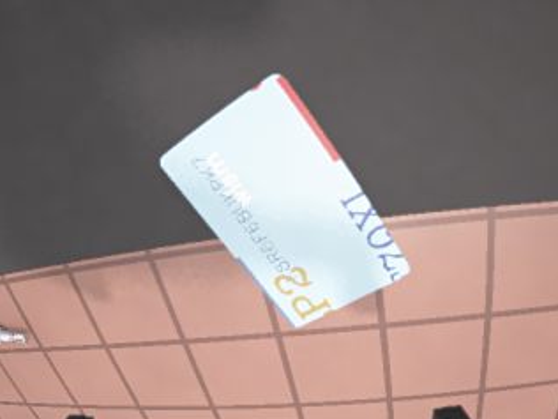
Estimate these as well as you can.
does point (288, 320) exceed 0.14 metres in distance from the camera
yes
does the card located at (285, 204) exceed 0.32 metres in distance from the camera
no
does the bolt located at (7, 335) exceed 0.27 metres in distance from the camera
no
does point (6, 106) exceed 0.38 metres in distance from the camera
no
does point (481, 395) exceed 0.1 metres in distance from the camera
yes
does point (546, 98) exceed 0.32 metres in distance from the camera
no
